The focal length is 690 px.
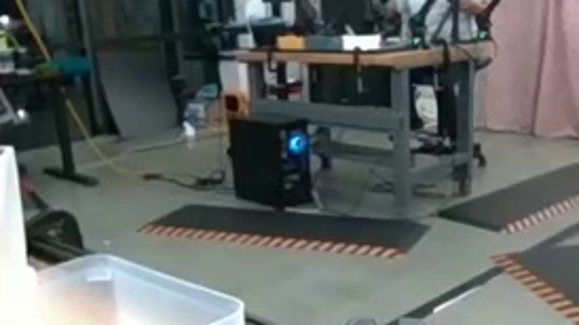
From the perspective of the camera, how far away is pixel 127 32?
17.748 ft

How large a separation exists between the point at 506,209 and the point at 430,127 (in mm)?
717

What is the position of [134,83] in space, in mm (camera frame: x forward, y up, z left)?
(5434, 586, 1171)

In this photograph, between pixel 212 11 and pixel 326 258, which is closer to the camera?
pixel 326 258

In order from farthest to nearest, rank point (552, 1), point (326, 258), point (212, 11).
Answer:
point (212, 11), point (552, 1), point (326, 258)

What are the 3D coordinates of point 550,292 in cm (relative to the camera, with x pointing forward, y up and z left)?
(259.6, -50.5, -101.9)

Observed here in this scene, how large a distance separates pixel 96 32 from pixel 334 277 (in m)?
3.238

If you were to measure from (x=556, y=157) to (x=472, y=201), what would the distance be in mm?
1230

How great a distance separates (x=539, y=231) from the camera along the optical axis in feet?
10.723

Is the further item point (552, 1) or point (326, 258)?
point (552, 1)

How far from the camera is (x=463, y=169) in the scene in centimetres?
406.8

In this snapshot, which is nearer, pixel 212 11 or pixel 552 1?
pixel 552 1

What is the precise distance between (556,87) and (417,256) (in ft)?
8.283

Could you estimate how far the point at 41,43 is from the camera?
4.831m

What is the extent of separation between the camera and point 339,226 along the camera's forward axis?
3446 mm

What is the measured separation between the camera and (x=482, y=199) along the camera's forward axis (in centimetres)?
377.3

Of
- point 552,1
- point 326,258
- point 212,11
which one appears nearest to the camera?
point 326,258

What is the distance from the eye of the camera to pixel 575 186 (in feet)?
12.997

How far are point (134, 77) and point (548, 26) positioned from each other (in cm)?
306.0

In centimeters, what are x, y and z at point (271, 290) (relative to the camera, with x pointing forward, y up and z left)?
(272.2, -51.1, 6.9)

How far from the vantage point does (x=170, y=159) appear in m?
5.035

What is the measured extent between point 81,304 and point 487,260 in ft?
8.525

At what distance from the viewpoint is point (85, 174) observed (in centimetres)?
477.0
